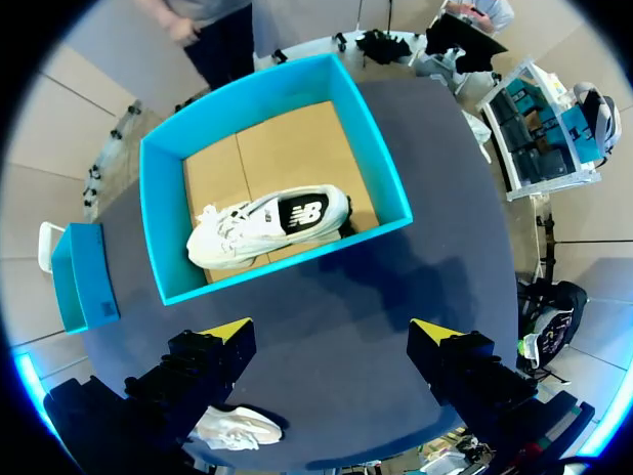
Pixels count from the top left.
The spot at (467, 238) lies at roughly 37.0 cm from the camera.
The distance between the lens and the spot at (428, 278) is 37.3 cm.
The estimated depth of the spot at (223, 273) from the camera is 38.9 cm.
Of the two, the spot at (229, 167) and the spot at (181, 102), the farther is the spot at (181, 102).
The photo places the spot at (403, 393) at a depth of 36.5 cm.
In camera coordinates, the spot at (427, 397) has a depth of 36.1 cm.
distance from the spot at (467, 238) to the spot at (223, 273) is roughly 50.0 cm
